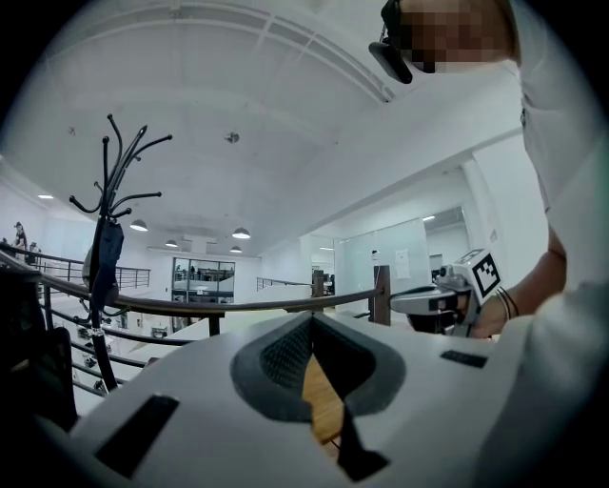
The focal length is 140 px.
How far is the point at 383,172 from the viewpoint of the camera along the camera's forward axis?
1532mm

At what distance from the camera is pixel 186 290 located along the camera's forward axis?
5416 millimetres

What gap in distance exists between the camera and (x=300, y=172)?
3.249 meters

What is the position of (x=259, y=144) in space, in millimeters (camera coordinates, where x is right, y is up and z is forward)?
(-910, 1944, 2412)

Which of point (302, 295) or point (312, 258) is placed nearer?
point (302, 295)

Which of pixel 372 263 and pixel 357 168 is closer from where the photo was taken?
pixel 357 168

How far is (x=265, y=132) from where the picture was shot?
215.3 centimetres

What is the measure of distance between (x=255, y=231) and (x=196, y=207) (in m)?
2.692

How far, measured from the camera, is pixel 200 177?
308.5 centimetres

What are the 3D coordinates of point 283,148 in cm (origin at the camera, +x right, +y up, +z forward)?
(-45.6, 191.2, 254.9)

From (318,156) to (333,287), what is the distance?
3662 millimetres

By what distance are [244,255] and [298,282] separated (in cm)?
434.6

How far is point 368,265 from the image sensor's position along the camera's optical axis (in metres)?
3.790

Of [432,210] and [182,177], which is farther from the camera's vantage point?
[182,177]

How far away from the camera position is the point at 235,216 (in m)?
5.239

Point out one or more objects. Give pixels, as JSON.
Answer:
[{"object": "black coat stand", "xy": [98, 246]}]

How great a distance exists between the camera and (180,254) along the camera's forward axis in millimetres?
5329

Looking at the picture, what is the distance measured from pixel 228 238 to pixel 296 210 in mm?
4535
